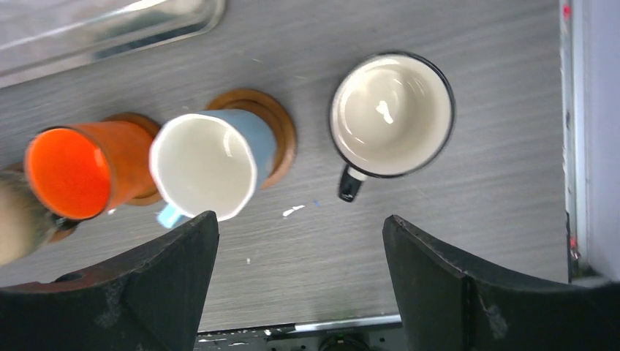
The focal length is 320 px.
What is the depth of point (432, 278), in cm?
9.0
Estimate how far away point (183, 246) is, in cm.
10.6
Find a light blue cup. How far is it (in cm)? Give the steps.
Location: (194, 160)
Edges: (207, 111), (221, 220)
Span in pixels = sqrt((221 - 207)^2 + (220 - 111)^2) = 110 px
True span: about 8.2 cm
Depth = focal length * true span / span in pixels = 320 * 8.2 / 110 = 23.9 cm
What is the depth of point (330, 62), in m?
0.316
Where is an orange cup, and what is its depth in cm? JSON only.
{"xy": [87, 157], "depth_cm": 34.0}
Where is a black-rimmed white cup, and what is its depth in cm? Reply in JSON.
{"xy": [392, 104], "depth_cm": 31.0}
